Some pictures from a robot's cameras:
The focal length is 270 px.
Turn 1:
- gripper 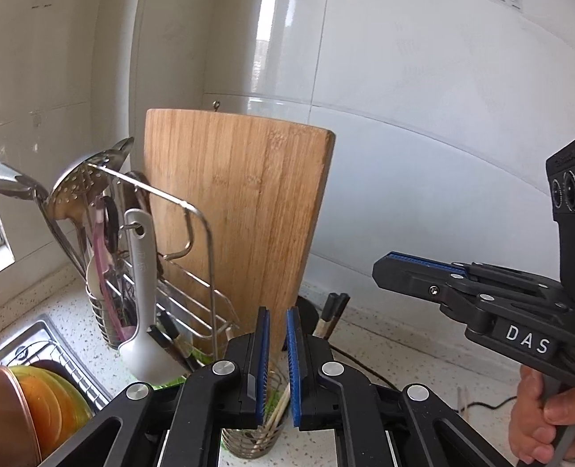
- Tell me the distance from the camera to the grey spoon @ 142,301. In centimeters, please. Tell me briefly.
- 19.4 centimetres or so.
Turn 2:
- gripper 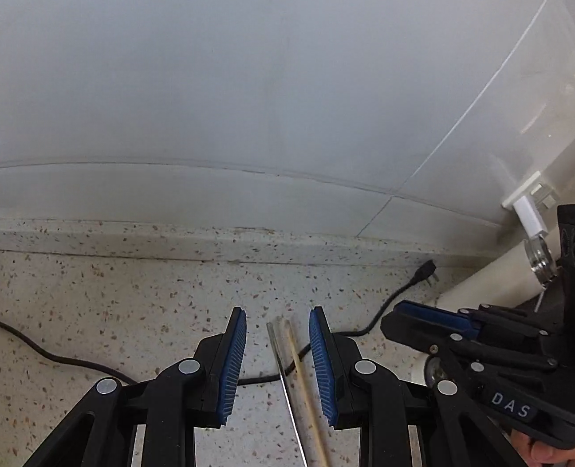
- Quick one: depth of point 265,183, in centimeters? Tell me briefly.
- Around 23.6 centimetres.
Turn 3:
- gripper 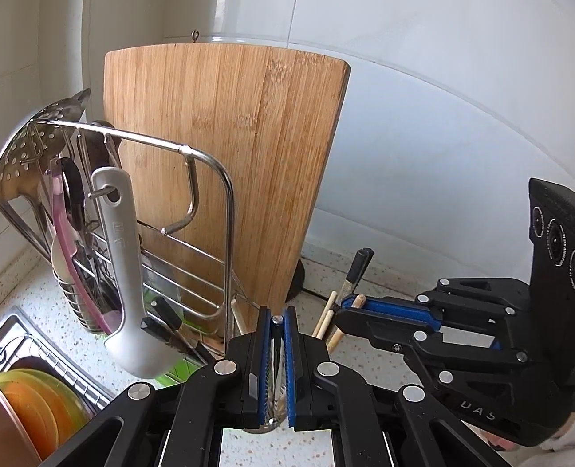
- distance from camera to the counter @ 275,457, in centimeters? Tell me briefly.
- Approximately 29.2 centimetres.
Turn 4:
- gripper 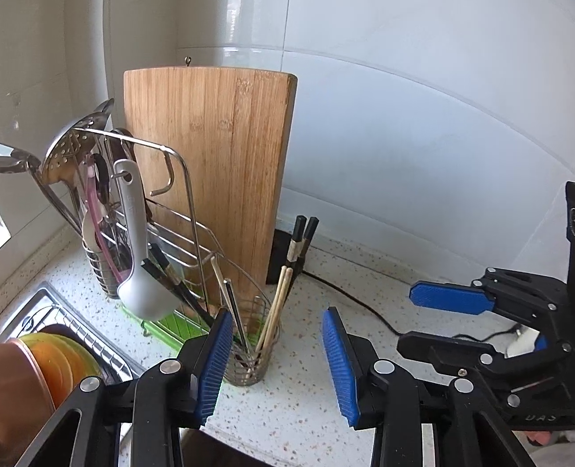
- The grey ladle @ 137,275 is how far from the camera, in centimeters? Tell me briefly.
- Estimated at 23.4 centimetres.
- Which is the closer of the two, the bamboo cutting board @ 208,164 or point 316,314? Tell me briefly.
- The bamboo cutting board @ 208,164.
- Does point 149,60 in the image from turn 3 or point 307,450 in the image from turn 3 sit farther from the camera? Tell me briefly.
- That would be point 307,450 in the image from turn 3.
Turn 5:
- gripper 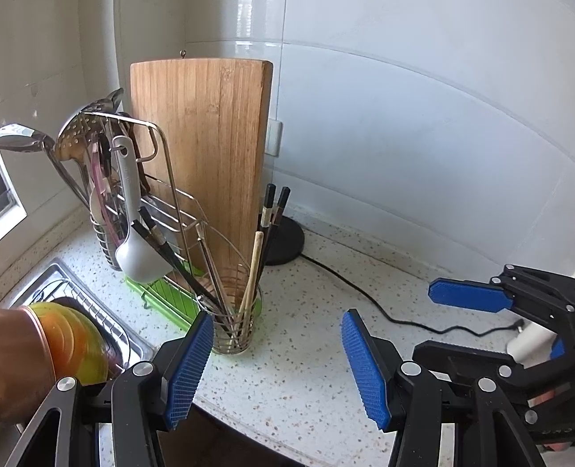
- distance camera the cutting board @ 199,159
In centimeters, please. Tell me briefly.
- Depth: 32.7 centimetres.
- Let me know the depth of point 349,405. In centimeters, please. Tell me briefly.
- I'd estimate 38.1 centimetres.
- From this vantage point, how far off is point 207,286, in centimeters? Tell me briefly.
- Its depth is about 32.3 centimetres.
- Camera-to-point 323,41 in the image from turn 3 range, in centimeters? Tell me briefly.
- About 35.8 centimetres from the camera.
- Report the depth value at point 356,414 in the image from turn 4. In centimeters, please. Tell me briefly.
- Estimated at 6.2 centimetres.
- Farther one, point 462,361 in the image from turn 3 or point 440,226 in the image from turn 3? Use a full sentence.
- Point 440,226 in the image from turn 3 is the farther one.
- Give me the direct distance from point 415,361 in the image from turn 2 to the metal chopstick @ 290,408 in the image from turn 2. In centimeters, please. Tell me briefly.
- 19.0 centimetres or so.
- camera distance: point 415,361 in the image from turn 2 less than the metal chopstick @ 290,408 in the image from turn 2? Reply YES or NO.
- NO
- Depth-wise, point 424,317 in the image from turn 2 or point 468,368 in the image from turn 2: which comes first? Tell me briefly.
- I'd say point 468,368 in the image from turn 2.
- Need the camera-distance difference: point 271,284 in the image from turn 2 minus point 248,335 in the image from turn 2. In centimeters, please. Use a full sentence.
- Point 271,284 in the image from turn 2 is farther by 4.3 centimetres.
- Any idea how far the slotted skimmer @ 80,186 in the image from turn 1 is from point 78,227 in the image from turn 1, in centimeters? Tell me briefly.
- Close to 7.0 centimetres.
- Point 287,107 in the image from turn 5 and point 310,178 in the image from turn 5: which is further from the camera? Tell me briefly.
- Point 310,178 in the image from turn 5 is further away.
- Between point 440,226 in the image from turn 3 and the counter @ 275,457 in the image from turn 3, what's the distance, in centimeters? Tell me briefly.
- Just about 49.5 centimetres.
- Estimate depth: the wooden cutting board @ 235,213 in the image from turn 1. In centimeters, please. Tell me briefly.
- It's about 26.5 centimetres away.
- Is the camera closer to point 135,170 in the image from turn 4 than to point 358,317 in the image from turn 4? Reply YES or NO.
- YES
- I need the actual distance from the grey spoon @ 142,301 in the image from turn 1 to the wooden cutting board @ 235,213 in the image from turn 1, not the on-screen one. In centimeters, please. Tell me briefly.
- Close to 12.2 centimetres.
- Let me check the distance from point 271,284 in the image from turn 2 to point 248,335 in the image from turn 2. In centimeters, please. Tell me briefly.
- 6.8 centimetres
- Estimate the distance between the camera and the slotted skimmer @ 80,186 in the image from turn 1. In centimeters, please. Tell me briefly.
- It's about 20.0 centimetres away.
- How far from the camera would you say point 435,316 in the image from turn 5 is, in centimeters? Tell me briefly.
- Depth: 52.6 centimetres.
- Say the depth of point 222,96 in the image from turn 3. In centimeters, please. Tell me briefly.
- I'd say 18.4 centimetres.
